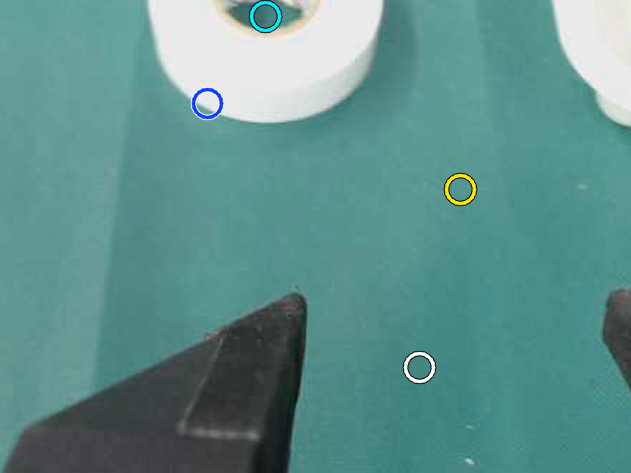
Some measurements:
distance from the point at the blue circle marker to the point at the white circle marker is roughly 11.0 cm
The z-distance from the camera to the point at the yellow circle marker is 29.5 cm.
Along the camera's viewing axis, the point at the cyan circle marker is 32.5 cm out.
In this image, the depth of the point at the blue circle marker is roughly 30.3 cm.
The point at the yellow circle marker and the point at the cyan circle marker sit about 9.3 cm from each other.
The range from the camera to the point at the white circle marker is 26.7 cm.
